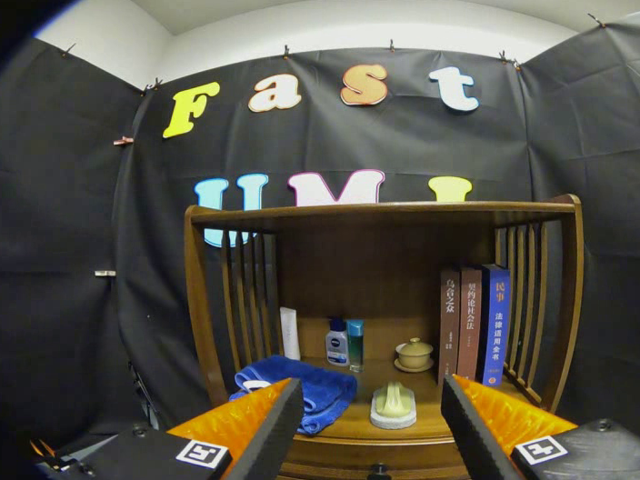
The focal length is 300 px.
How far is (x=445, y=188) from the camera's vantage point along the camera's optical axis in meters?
0.985

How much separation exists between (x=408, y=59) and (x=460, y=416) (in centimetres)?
151.4

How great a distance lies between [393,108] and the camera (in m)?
1.069

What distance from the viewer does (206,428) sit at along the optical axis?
3.34 inches

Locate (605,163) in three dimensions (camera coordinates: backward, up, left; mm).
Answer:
(-628, 340, -940)

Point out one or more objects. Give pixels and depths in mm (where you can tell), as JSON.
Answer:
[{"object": "white tube", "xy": [289, 333], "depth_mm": 647}, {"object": "small dark knob", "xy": [379, 473], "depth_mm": 296}, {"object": "saucer", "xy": [415, 368], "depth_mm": 553}, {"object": "blue towel", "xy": [302, 390]}]

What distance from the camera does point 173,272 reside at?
3.688 feet

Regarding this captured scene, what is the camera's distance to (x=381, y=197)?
3.322ft

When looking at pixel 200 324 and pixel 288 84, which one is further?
pixel 288 84

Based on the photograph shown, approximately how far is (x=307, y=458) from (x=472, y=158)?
1.164 m

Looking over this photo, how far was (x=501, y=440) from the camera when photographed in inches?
2.43

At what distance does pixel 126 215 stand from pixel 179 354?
74.5 centimetres

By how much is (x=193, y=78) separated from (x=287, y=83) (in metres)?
0.592

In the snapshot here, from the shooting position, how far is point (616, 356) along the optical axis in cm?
49.8

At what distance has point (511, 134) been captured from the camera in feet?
3.239

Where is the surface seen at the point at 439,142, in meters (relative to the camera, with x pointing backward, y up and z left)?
(-1.019, 0.440, -0.438)

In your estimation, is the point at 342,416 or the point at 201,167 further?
the point at 201,167

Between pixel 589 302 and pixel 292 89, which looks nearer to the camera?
pixel 589 302
